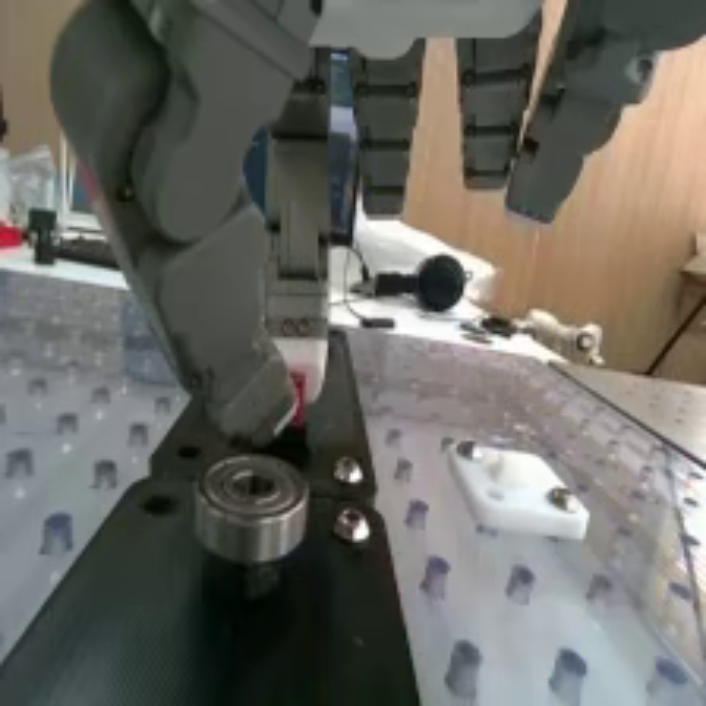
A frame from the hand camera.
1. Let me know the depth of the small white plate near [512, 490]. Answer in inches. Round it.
6 in
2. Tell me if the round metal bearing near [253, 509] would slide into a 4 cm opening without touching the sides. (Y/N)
Y
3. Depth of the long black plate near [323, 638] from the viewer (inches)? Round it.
3 in
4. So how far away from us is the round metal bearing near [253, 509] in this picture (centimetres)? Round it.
9 cm
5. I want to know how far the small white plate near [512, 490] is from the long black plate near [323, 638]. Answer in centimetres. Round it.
9 cm
